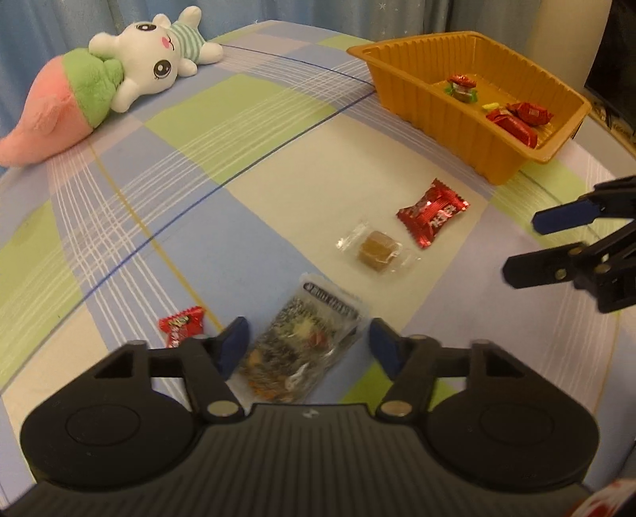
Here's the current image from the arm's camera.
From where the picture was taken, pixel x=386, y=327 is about 0.126 meters away.
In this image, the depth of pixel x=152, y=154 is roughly 0.260 meters.
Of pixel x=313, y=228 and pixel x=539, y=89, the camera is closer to pixel x=313, y=228.
